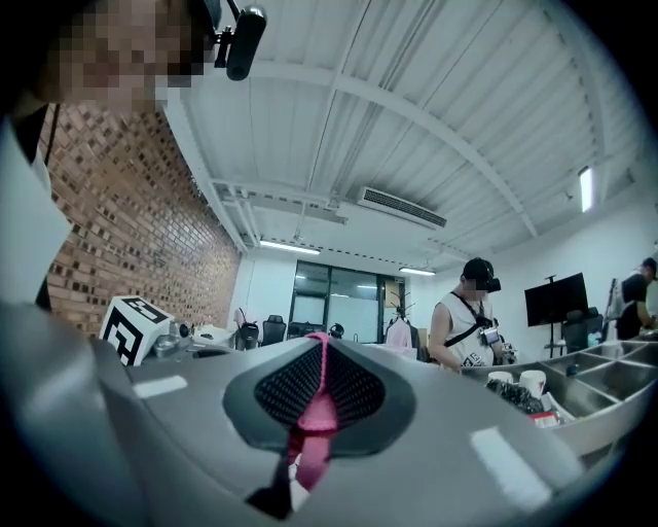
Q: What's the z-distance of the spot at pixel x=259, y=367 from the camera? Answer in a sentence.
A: I'd estimate 0.061 metres.
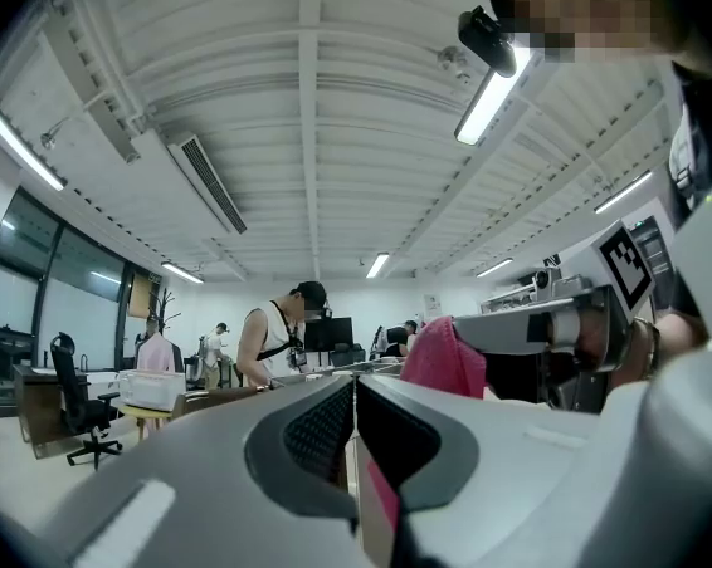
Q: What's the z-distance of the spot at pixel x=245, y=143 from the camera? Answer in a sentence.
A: I'd estimate 1.509 metres.
